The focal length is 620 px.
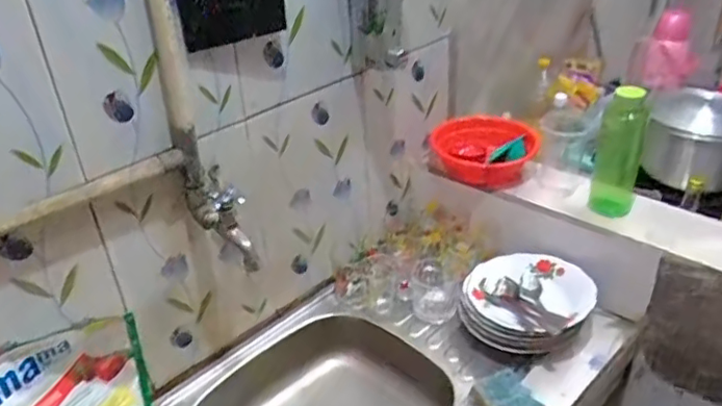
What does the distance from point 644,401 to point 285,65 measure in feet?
2.723

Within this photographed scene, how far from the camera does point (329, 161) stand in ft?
3.525

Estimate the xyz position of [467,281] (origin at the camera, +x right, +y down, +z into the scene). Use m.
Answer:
(0.188, 0.138, 1.097)

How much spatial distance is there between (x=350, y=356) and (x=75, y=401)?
45.9 centimetres

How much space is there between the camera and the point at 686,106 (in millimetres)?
1504

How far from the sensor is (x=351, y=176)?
112.6 cm

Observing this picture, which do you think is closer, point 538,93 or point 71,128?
point 71,128

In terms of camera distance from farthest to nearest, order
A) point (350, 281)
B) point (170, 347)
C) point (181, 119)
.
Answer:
point (350, 281) → point (170, 347) → point (181, 119)

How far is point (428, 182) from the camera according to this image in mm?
1224

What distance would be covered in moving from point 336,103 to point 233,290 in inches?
13.80

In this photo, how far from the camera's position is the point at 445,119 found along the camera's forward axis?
119.4cm

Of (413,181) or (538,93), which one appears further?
(538,93)

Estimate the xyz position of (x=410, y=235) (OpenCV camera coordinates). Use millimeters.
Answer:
(93, 62, 1176)

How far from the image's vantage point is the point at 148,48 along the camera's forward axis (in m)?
0.762

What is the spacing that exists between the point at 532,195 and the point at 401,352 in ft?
1.210

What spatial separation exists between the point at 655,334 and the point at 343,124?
2.007ft

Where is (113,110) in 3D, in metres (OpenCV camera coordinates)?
(-0.304, -0.113, 0.766)

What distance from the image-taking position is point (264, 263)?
1.069 metres

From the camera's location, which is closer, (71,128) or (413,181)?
(71,128)

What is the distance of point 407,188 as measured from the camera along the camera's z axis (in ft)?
4.114

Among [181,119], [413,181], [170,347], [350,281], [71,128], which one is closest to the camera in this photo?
[71,128]

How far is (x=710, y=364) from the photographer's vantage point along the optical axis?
994 millimetres

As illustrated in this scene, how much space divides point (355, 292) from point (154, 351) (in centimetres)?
35.8
